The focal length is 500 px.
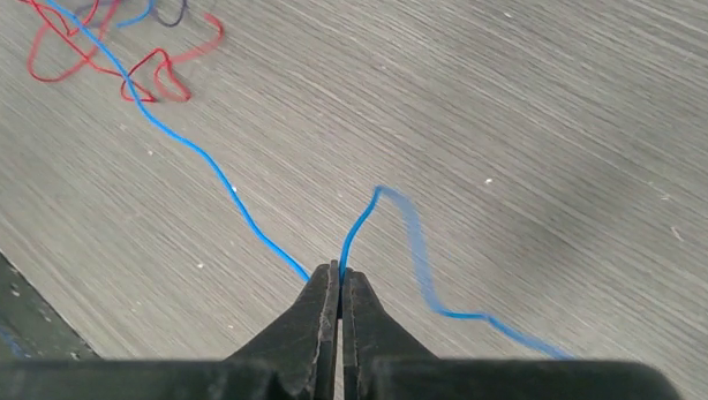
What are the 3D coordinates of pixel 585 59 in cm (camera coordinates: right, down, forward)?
(12.1, -7.3, 26.4)

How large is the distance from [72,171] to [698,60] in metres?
0.437

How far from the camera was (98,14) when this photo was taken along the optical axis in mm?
397

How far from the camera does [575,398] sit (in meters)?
0.033

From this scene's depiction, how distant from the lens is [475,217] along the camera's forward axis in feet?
0.938

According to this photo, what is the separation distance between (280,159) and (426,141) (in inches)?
3.90

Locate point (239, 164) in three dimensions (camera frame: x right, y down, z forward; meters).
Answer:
(-0.080, -0.025, 0.347)

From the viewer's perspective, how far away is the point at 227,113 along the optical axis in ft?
1.151

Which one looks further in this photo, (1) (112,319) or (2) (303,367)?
(1) (112,319)

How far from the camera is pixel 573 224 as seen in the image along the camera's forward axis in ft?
0.873

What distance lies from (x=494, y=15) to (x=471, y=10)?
1.3 cm

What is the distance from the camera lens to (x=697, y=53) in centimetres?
24.4

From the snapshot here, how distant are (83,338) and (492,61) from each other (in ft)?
1.259

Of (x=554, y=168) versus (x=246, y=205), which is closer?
(x=554, y=168)

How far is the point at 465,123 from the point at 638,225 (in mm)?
105

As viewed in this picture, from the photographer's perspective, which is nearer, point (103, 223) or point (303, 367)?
point (303, 367)

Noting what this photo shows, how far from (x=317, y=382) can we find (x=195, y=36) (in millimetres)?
343

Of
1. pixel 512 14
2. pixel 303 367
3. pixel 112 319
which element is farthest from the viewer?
pixel 112 319

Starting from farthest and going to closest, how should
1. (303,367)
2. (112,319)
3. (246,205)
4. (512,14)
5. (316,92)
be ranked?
(112,319), (246,205), (316,92), (512,14), (303,367)

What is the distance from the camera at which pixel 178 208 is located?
369 mm

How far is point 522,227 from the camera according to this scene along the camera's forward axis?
276 mm

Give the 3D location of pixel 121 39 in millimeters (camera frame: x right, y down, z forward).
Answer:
(-180, -124, 388)

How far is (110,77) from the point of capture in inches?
15.49
